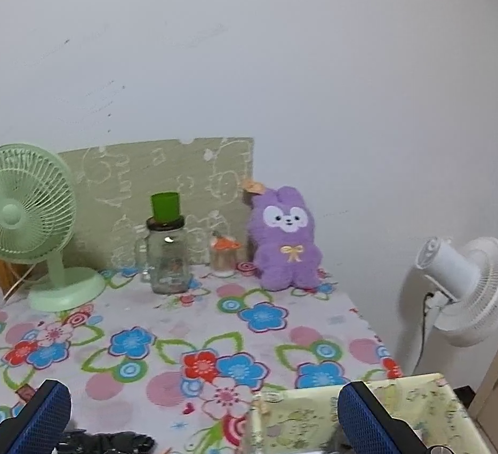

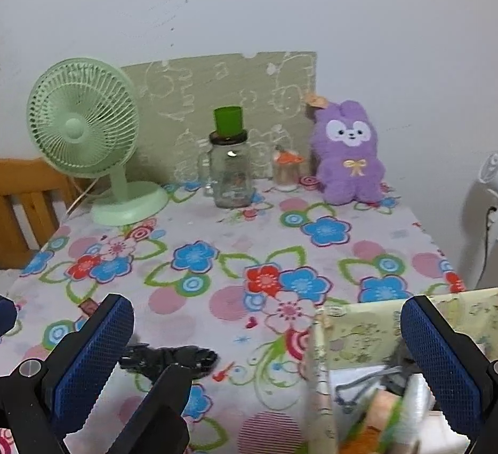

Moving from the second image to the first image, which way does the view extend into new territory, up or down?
up

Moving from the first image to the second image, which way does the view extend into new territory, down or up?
down

